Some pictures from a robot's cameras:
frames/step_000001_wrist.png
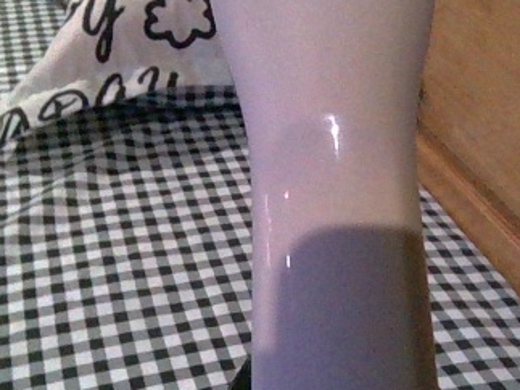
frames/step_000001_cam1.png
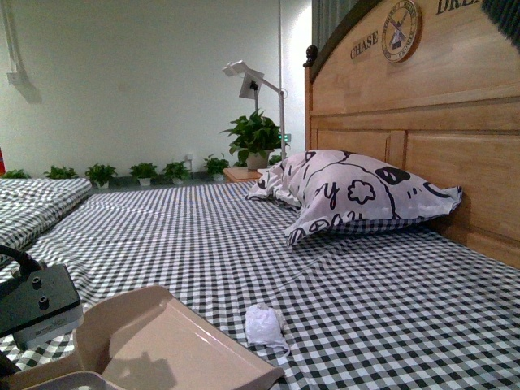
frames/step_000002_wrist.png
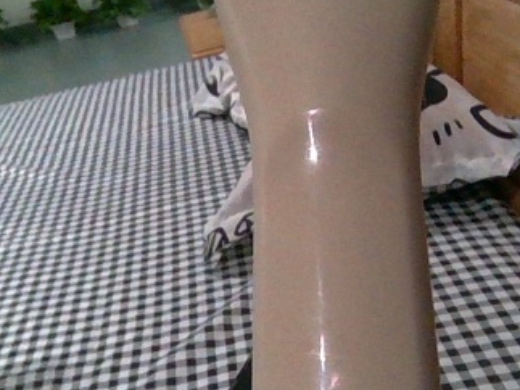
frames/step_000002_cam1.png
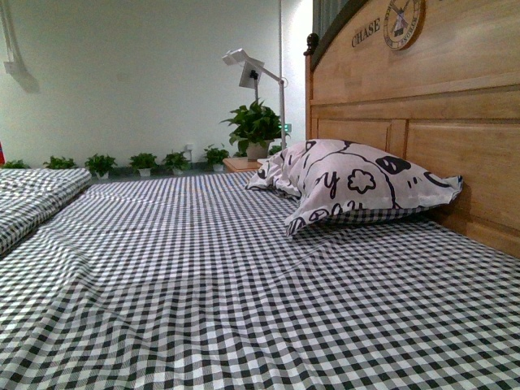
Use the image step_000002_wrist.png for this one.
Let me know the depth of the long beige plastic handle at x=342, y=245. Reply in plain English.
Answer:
Roughly 7.8 centimeters from the viewpoint.
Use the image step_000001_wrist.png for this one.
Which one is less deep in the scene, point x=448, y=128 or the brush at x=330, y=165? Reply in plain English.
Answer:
The brush at x=330, y=165 is closer.
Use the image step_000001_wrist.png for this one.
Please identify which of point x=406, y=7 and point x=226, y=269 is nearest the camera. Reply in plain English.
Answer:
Point x=406, y=7, by the look of it.
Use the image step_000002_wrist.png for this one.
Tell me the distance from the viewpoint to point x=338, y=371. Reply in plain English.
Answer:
Maybe 7.1 centimeters.
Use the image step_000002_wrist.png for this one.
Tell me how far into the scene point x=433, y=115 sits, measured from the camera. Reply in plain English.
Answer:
About 75.8 centimeters from the camera.
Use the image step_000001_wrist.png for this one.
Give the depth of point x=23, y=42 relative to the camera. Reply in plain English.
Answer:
Roughly 78.9 centimeters.
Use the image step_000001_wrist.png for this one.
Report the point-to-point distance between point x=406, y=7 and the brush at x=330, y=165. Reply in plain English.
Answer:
Around 2.8 centimeters, point to point.
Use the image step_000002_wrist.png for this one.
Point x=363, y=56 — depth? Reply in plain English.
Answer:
It's roughly 9.1 centimeters from the lens.
